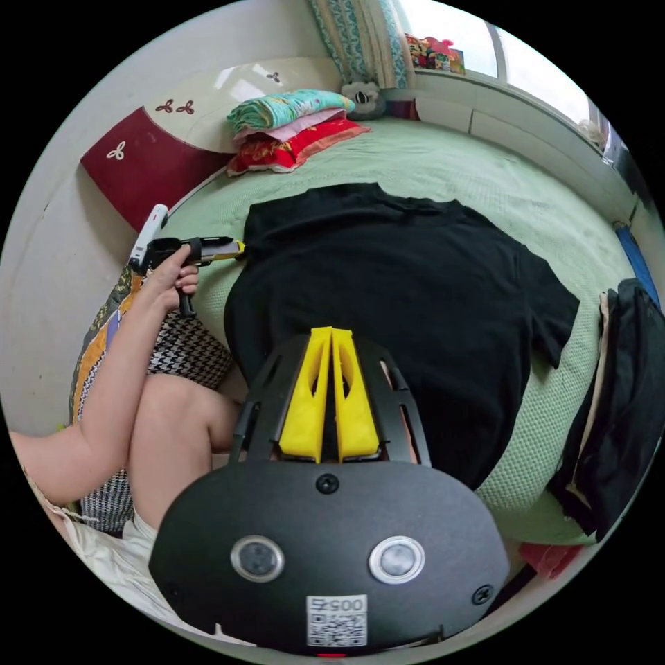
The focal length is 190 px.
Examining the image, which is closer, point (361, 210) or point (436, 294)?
point (436, 294)

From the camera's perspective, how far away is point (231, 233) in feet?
1.548

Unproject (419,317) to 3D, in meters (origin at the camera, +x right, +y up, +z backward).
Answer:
(0.131, 0.030, -0.286)

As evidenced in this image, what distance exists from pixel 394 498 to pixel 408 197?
535 millimetres

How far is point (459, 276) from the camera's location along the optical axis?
0.293 m

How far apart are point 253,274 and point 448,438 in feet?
1.487

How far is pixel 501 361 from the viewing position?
0.228 m

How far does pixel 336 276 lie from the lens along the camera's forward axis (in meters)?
0.337

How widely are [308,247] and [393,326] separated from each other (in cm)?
23.6

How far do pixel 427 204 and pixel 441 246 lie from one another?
0.431 feet

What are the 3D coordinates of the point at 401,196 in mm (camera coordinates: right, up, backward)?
(165, 351, -396)

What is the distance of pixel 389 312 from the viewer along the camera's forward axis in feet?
0.979

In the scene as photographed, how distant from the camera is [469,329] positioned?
0.856ft

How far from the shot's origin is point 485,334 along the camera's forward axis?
0.823ft

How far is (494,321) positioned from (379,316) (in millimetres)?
194

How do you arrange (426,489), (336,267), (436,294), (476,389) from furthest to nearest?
1. (336,267)
2. (436,294)
3. (476,389)
4. (426,489)

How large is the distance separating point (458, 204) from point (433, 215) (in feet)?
0.320

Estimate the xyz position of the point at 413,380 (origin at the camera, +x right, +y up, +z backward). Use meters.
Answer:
(0.110, -0.061, -0.259)

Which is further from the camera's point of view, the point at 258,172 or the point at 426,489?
the point at 258,172

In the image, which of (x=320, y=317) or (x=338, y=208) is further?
(x=338, y=208)

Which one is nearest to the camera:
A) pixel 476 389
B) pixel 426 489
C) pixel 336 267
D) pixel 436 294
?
pixel 426 489

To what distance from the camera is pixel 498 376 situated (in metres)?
0.224

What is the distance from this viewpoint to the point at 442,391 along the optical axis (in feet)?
0.790
